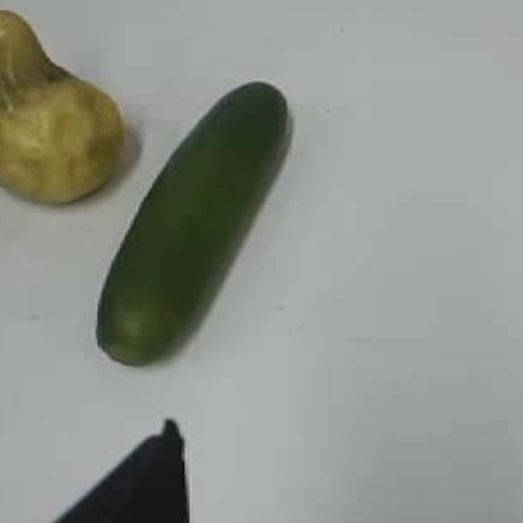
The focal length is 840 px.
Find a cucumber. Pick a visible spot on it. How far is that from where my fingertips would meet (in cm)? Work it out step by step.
Where the fingertips would meet: pixel (366, 483), depth ≈ 12.1 cm
Cucumber: pixel (197, 211), depth ≈ 39.6 cm
Forward = object depth − fingertip depth = 39.6 − 12.1 = 27.5 cm
Right of the fingertips ≈ -8.3 cm
Down from the fingertips ≈ -7.1 cm
Distance = √(forward² + right² + down²) = √(27.5² + (-8.3)² + (-7.1)²) = 29.6 cm
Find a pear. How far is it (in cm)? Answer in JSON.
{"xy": [47, 129], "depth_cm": 40.3}
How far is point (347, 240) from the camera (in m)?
0.44
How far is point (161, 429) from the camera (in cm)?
37.4
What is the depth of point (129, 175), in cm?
46.0
